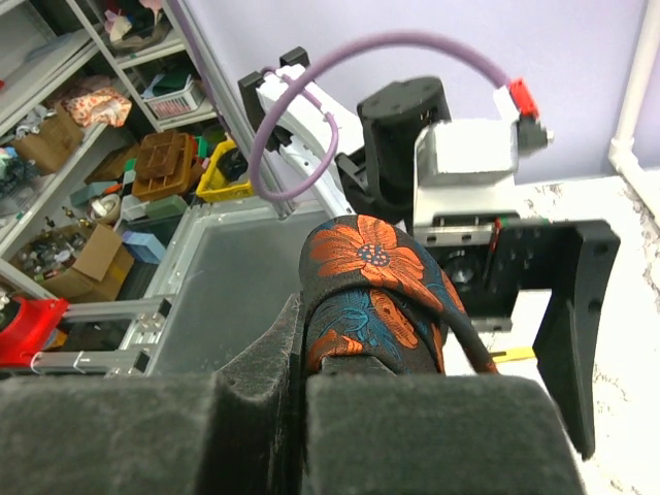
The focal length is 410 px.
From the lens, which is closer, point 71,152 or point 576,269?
point 576,269

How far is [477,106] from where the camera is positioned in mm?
683

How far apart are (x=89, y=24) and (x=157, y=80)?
0.404 metres

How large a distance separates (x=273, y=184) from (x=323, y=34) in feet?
0.973

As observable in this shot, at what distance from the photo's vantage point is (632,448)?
0.450m

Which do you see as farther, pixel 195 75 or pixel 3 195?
pixel 195 75

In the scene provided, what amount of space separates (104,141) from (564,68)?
2.503 metres

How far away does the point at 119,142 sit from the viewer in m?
2.484

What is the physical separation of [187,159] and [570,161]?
1813 mm

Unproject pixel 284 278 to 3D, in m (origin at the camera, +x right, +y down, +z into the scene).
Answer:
(-0.094, 0.054, 0.772)

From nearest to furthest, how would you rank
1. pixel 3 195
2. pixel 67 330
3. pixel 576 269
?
pixel 576 269 → pixel 67 330 → pixel 3 195

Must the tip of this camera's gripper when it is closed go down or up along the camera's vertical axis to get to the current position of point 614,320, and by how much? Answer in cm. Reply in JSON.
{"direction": "down", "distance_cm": 7.6}

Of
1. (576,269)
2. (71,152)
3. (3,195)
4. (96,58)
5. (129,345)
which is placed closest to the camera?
(576,269)

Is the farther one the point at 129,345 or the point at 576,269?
the point at 129,345

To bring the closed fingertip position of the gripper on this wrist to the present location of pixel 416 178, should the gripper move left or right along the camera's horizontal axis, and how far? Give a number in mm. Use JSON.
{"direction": "right", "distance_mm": 52}

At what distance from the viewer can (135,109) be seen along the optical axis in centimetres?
235.8

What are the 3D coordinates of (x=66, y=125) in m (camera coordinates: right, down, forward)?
(-1.228, -0.576, 1.838)

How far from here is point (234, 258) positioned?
0.849 metres

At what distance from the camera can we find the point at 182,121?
218.9 cm

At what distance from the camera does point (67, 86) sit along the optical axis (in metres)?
2.124

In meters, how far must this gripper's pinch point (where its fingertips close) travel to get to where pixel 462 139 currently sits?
0.105

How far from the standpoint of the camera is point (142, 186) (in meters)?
2.012

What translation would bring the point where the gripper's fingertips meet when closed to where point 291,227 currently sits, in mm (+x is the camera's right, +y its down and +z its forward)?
(-84, -69, 716)

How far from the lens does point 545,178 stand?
78.0 centimetres

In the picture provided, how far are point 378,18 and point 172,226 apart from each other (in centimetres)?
167.1

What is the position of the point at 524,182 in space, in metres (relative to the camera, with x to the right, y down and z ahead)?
(0.375, -0.134, 0.789)

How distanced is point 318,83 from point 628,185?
555 mm
